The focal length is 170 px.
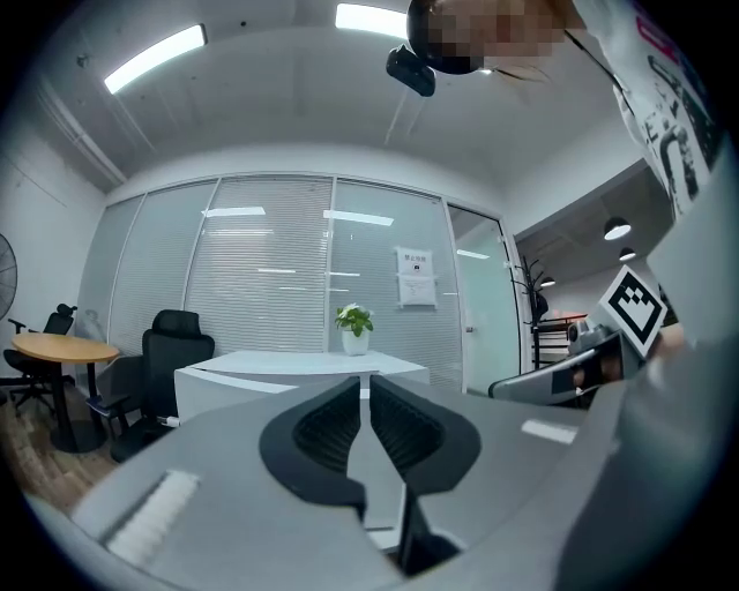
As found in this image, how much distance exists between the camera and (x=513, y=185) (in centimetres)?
171.1

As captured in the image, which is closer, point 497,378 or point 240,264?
point 240,264

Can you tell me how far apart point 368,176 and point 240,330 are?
1682 mm

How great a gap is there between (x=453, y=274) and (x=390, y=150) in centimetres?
152.3

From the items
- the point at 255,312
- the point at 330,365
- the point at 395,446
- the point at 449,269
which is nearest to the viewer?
the point at 395,446

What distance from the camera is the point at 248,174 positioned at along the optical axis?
1204mm

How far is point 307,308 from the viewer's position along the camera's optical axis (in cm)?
113.3

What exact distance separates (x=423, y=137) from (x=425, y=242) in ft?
4.914

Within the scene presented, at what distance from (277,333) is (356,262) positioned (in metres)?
0.739

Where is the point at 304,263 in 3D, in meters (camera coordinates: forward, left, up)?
(1.190, 0.439, 0.208)

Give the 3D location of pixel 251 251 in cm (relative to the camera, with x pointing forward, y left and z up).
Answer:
(112.2, 83.9, 30.6)

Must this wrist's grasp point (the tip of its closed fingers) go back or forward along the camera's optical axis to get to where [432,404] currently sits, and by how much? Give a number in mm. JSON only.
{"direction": "back", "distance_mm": 42}

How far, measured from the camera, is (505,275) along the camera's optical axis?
5.708 feet

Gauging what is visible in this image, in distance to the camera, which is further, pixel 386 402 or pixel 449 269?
pixel 449 269

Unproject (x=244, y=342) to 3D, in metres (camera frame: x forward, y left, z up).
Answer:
(0.992, 0.804, -0.327)

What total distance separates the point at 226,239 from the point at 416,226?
5.150 ft

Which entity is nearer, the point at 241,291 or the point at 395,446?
the point at 395,446

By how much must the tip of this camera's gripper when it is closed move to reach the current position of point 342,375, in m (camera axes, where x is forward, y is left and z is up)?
(0.183, 0.050, -0.095)

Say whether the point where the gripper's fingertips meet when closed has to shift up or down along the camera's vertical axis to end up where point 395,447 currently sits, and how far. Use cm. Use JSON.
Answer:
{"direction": "down", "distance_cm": 3.0}

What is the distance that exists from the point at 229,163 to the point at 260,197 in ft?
2.144

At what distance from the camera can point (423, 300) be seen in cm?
133.8

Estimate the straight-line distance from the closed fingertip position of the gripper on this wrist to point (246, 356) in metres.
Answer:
0.434

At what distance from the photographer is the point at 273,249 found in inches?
45.69

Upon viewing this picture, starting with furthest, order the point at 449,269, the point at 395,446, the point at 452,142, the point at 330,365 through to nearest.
the point at 452,142 > the point at 449,269 > the point at 330,365 > the point at 395,446

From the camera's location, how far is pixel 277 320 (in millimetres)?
1075

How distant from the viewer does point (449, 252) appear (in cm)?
151.0

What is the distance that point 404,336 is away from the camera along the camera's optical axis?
4.102 ft
